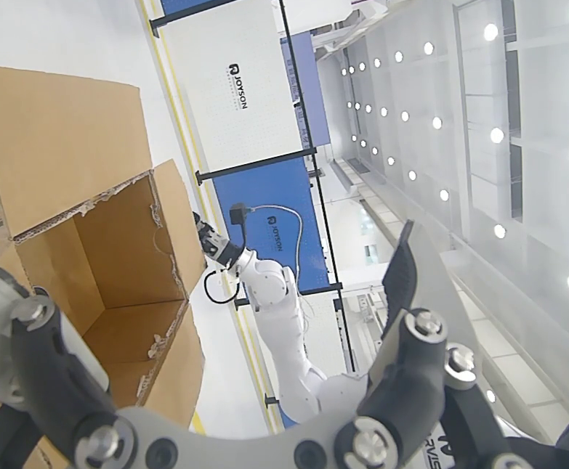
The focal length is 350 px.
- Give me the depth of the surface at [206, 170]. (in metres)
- Looks like 3.198 m.
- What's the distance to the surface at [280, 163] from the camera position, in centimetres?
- The camera is 316.2 cm from the surface at [280, 163].
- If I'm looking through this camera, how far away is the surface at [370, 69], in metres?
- About 7.533 m.
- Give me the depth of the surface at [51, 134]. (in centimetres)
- About 26.0 cm.
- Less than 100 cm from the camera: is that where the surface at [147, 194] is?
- Yes.
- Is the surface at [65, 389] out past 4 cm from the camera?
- Yes.
